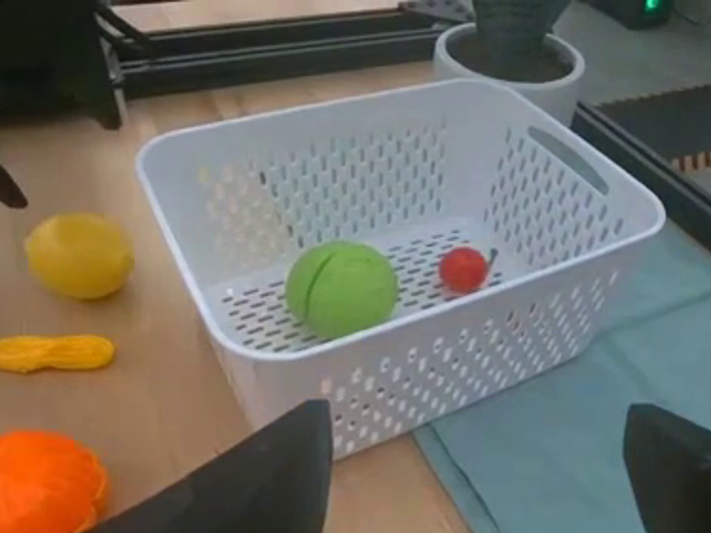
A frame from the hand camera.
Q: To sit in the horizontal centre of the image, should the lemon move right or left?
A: right
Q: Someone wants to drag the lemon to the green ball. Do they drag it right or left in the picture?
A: right
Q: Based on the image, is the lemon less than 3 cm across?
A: no
